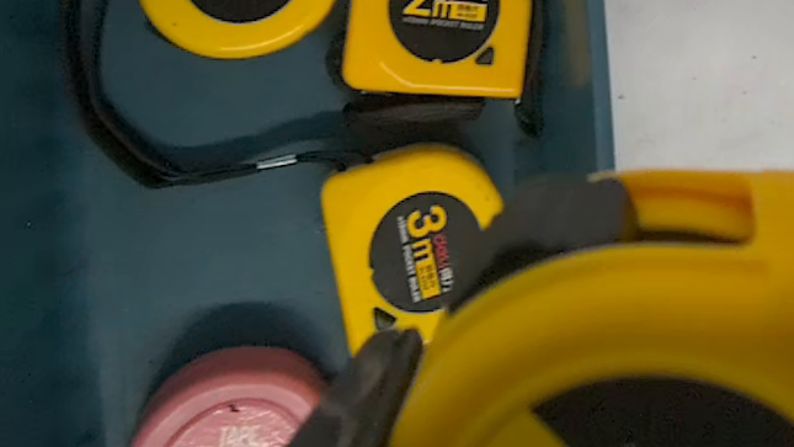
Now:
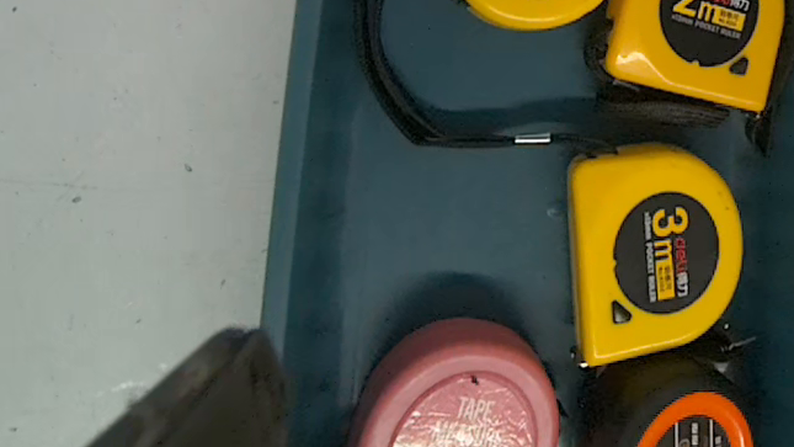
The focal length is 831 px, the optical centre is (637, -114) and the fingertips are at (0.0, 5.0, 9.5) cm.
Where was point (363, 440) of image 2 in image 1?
out of view
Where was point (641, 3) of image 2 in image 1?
[369, 10]
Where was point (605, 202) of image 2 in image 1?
[357, 213]
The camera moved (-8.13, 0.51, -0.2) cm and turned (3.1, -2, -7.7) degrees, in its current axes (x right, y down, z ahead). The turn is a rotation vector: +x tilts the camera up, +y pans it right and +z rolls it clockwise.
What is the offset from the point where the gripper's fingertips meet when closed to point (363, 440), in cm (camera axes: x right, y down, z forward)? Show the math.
Same point in image 1: out of view, so can't triangulate
Depth by eye ~ 22.9 cm
Right of the camera ~ -7.6 cm
Down from the camera ~ 14.3 cm
Offset = (right, down, depth) - fingertips = (-7.6, 14.3, 22.9) - (0.0, 5.0, 9.5) = (-7.6, 9.3, 13.4) cm
Between the fingers? no
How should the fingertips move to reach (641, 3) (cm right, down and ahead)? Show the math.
Same point in image 1: (369, 10)
Lens distortion: small
With the camera's turn undone = (369, 10) rotated by (-3.1, 2, 7.7) degrees = (381, 19)
Parallax in x = 381 - 641 = -260 px
Pixels from centre = 381 - 637 = -256 px
Depth = (focal length * move right - pixels from centre * move ahead) / parallax = (831 * (-8.13) - (-256) * (-0.2)) / (-260) = (-6756.03 - 51.2) / (-260) = -6807.23 / (-260) = 26.2 cm
Right of the camera ~ 0.1 cm
Down from the camera ~ 3.4 cm
Offset = (right, down, depth) - fingertips = (0.1, 3.4, 26.2) - (0.0, 5.0, 9.5) = (0.1, -1.6, 16.7) cm
Between the fingers? no
